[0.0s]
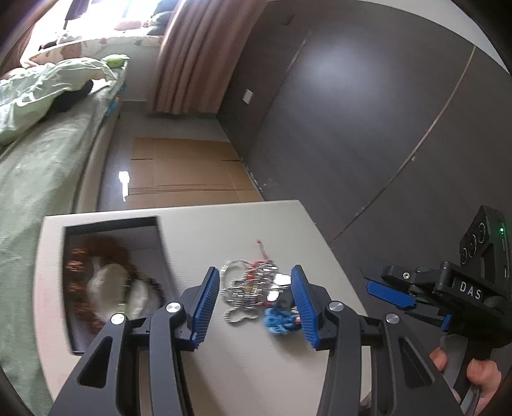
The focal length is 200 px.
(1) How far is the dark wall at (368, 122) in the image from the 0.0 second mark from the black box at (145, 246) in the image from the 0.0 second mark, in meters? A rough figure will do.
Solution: ~0.72m
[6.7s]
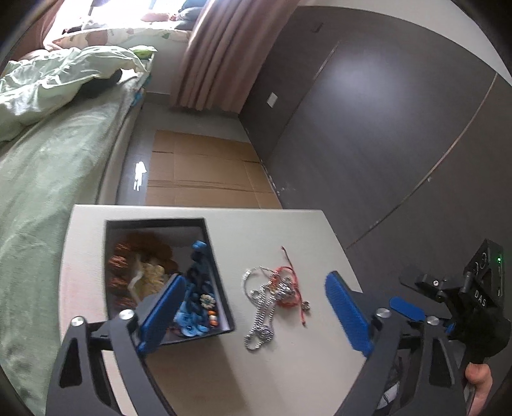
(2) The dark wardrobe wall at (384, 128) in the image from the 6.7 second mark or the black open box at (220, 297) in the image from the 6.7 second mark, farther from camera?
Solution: the dark wardrobe wall
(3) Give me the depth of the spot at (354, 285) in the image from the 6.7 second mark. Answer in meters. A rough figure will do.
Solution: ~0.31m
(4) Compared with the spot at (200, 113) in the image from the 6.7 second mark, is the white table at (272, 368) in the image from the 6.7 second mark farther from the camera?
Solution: no
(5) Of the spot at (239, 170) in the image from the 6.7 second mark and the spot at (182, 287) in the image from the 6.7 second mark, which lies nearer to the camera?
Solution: the spot at (182, 287) in the image from the 6.7 second mark
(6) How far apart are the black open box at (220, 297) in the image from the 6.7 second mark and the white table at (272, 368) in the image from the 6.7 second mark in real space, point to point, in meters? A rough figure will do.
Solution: ~0.12m
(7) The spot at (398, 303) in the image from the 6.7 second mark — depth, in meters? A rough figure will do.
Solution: ~0.19m
